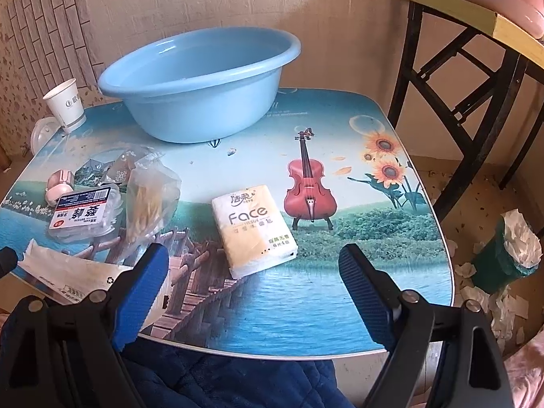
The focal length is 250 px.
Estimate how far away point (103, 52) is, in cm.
72.1
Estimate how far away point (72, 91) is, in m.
0.325
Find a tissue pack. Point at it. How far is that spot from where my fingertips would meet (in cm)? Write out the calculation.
Where the fingertips would meet: at (255, 245), depth ≈ 12.9 cm
Tissue pack: at (258, 242), depth ≈ 16.1 cm
Forward = object depth − fingertip depth = 16.1 − 12.9 = 3.2 cm
Right of the fingertips ≈ 0.2 cm
Down from the fingertips ≈ 0.6 cm
Total distance = √(forward² + right² + down²) = √(3.2² + 0.2² + 0.6²) = 3.3 cm
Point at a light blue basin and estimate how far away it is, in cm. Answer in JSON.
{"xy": [203, 84], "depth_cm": 18.5}
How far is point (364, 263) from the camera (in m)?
0.090
